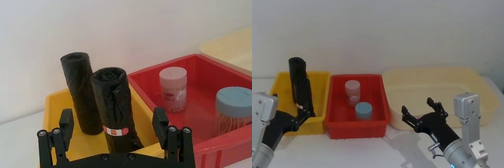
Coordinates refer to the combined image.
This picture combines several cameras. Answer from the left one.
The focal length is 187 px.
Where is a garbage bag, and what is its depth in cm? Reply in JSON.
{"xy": [117, 105], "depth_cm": 20.4}
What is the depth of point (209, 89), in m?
0.391
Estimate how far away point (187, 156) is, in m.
0.132
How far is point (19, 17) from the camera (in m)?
0.399
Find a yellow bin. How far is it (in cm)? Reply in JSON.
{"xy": [57, 103], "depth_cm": 40.9}
